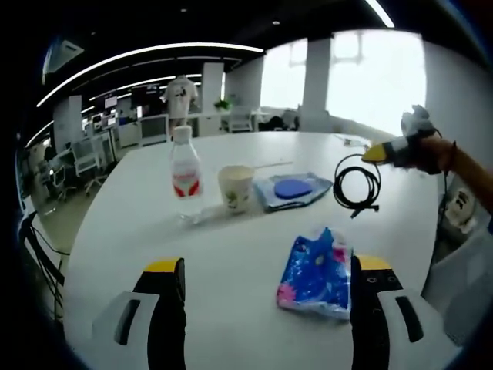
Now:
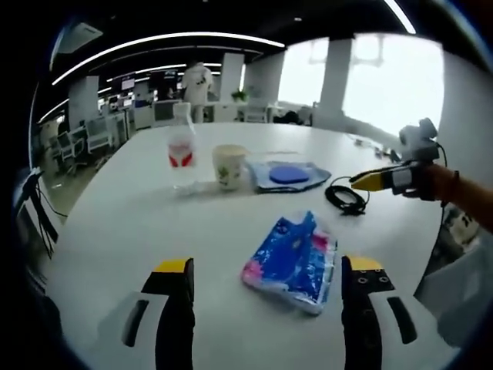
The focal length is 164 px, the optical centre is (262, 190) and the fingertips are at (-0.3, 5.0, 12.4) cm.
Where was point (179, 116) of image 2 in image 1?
[179, 142]
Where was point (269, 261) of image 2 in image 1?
[297, 281]
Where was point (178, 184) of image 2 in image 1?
[185, 214]
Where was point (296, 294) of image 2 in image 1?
[332, 307]
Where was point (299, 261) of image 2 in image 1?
[328, 278]
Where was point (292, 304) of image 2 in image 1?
[329, 317]
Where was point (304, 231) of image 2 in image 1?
[325, 247]
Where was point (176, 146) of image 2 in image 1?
[182, 175]
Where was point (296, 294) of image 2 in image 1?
[333, 308]
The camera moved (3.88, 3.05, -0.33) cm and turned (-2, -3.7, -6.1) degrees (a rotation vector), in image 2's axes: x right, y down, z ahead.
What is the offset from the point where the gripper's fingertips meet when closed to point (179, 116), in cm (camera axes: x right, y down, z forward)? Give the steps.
Match in image 1: (179, 142)
Lens distortion: too large to triangulate
Depth by eye ≈ 23.1 cm
Right of the camera ≈ -14.3 cm
Down from the camera ≈ -12.4 cm
From the fingertips = (right, down, depth) - fingertips = (-14.3, -12.4, 23.1) - (-0.3, 5.0, 12.4) = (-14.0, -17.4, 10.7) cm
Between the fingers? no
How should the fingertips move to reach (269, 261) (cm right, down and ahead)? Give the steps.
Match in image 1: (297, 281)
Lens distortion: too large to triangulate
Depth by eye ≈ 19.7 cm
Right of the camera ≈ 0.8 cm
Down from the camera ≈ 9.2 cm
From the fingertips = (right, down, depth) - fingertips = (0.8, 9.2, 19.7) - (-0.3, 5.0, 12.4) = (1.1, 4.2, 7.3) cm
Between the fingers? no
